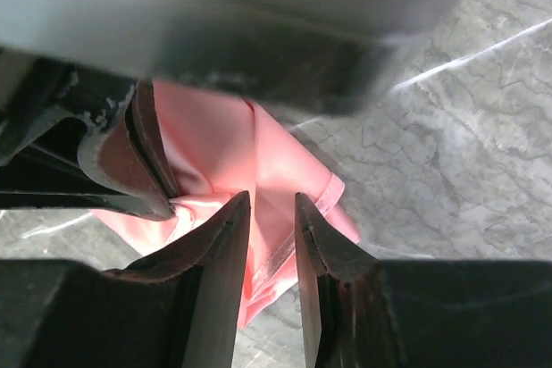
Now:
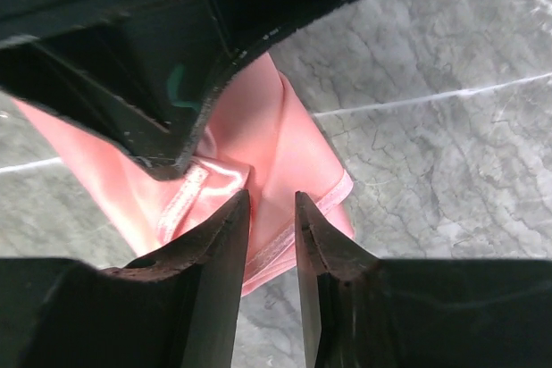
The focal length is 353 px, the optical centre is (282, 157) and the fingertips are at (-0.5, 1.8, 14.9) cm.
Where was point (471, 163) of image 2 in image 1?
[484, 138]
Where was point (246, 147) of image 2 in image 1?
[233, 174]
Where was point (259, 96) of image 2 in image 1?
[229, 124]
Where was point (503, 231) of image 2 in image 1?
[547, 206]
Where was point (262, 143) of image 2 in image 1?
[246, 167]
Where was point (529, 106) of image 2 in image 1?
[548, 57]
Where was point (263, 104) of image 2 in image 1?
[235, 131]
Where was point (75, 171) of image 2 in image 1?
[108, 219]
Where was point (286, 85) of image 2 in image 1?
[253, 106]
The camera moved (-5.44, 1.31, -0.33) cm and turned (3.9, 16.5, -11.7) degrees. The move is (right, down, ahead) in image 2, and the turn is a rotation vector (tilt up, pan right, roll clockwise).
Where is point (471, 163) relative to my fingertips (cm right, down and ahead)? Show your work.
Same point in image 1: (484, 138)
Lens distortion: small
Corrected for the turn = (484, 138) rotated by (-3.9, -16.5, 11.7) degrees = (364, 190)
Parallax in x = 364 - 471 = -107 px
Pixels from centre = 364 - 282 = 82 px
Depth = (focal length * move right - pixels from centre * move ahead) / parallax = (353 * (-5.44) - 82 * (-0.33)) / (-107) = (-1920.32 - (-27.06)) / (-107) = -1893.26 / (-107) = 17.7 cm
Right of the camera = (x - centre x) * depth / focal length = (471 - 282) * 17.7 / 353 = 9.5 cm
Down from the camera = (y - centre y) * depth / focal length = (163 - 157) * 17.7 / 353 = 0.3 cm
Offset = (right, down, depth) - fingertips = (9.5, 0.3, 17.7) - (-0.5, 1.8, 14.9) = (10.0, -1.5, 2.8) cm
If I closed now, would that point be between the fingertips? no
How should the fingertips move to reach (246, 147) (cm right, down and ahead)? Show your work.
Same point in image 1: (233, 174)
Lens distortion: small
Corrected for the turn = (233, 174) rotated by (-3.9, -16.5, 11.7) degrees = (117, 178)
Parallax in x = 117 - 246 = -129 px
Pixels from centre = 117 - 282 = -165 px
Depth = (focal length * move right - pixels from centre * move ahead) / parallax = (353 * (-5.44) - (-165) * (-0.33)) / (-129) = (-1920.32 - 54.45) / (-129) = -1974.77 / (-129) = 15.3 cm
Right of the camera = (x - centre x) * depth / focal length = (246 - 282) * 15.3 / 353 = -1.6 cm
Down from the camera = (y - centre y) * depth / focal length = (147 - 157) * 15.3 / 353 = -0.4 cm
Offset = (right, down, depth) - fingertips = (-1.6, -0.4, 15.3) - (-0.5, 1.8, 14.9) = (-1.1, -2.2, 0.4) cm
If I closed now, would that point be between the fingertips? no
